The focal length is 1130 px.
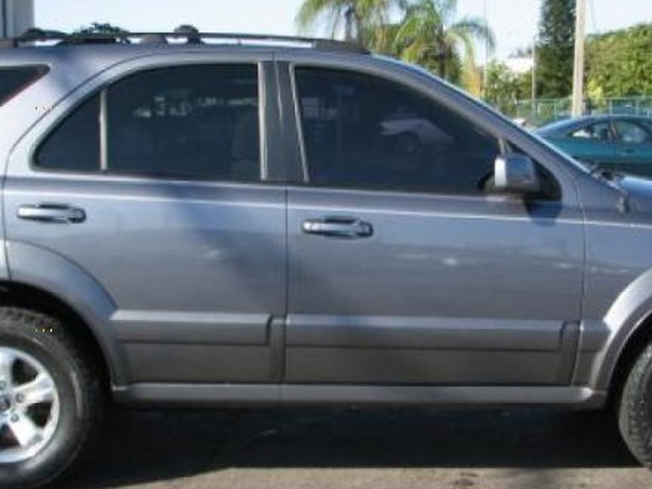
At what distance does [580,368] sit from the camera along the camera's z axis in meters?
4.93

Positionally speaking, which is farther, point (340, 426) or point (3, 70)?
point (340, 426)

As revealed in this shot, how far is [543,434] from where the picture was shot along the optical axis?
5.90 meters

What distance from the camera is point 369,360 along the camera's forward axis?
15.9 feet

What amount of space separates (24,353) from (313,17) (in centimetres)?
3193

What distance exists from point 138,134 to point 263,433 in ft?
6.00

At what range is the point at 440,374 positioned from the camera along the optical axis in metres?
4.89

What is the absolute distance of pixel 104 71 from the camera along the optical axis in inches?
197

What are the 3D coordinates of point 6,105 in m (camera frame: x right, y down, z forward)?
(-1.40, -0.61, 4.96)

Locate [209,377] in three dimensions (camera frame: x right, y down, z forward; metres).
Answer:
(-0.51, 0.58, 4.89)

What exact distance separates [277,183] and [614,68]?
2854 inches

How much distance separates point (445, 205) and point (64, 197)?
5.34 feet

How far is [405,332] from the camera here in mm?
4815

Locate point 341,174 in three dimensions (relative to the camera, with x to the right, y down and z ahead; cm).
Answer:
(7, -31, 492)

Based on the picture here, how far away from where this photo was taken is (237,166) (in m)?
4.93

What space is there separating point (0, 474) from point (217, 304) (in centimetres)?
120

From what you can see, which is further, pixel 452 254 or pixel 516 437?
pixel 516 437

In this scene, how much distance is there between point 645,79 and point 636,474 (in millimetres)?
66728

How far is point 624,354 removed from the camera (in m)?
5.02

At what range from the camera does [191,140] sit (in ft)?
16.3

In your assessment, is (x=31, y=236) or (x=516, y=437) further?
(x=516, y=437)
